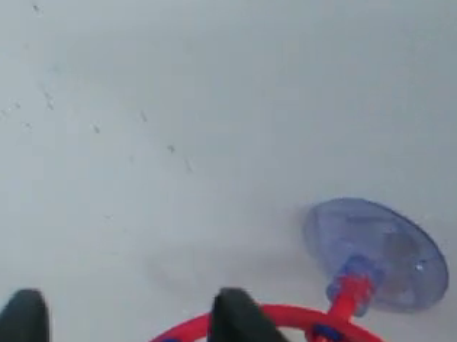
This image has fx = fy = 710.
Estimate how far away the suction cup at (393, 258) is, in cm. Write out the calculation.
Physical size ≈ 4.0 cm
Edges: (304, 239), (447, 270)
Apparent size = √((447 − 304)² + (270 − 239)²) = 146 px
Depth = focal length × physical size ÷ apparent size = 710 × 4.0 ÷ 146 = 19.5 cm
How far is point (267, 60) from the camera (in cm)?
18.8
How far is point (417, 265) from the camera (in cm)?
19.6
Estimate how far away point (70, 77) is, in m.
0.239
